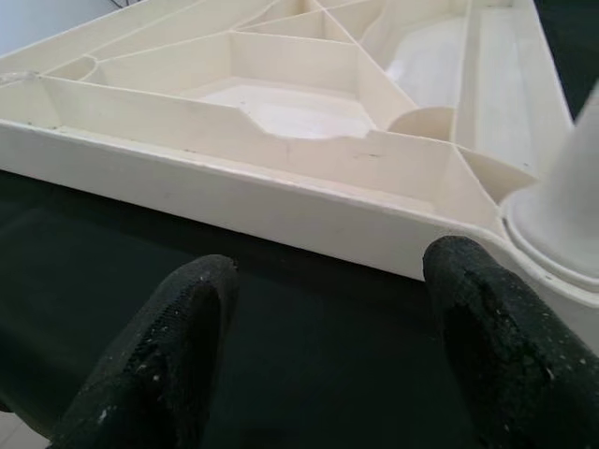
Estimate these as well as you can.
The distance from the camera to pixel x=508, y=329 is 6.2 centimetres.
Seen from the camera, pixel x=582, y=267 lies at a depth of 9.7 centimetres.
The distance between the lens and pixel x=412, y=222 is 11.3 centimetres.
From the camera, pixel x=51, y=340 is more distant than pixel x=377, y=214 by 2.4 centimetres.
